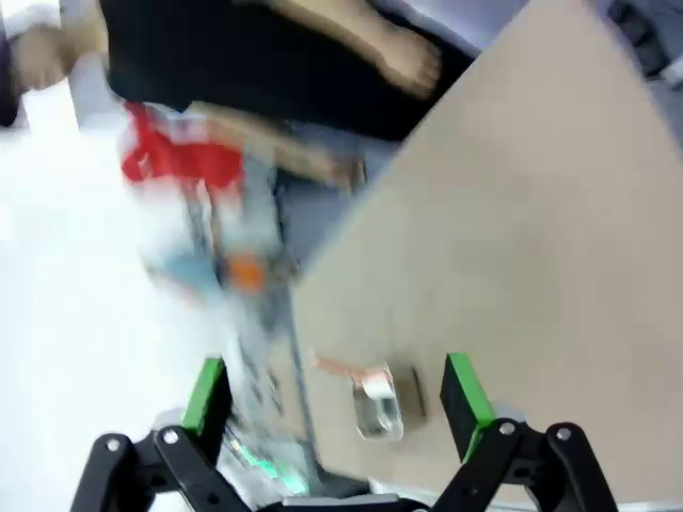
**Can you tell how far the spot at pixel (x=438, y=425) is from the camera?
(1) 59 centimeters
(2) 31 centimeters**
(1)

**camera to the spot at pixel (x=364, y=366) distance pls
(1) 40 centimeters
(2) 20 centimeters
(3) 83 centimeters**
(3)

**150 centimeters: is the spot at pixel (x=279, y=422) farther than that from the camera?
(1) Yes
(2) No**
(1)

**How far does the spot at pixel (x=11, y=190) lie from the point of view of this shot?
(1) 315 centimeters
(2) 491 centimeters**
(1)

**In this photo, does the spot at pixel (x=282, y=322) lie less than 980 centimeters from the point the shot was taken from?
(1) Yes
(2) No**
(1)

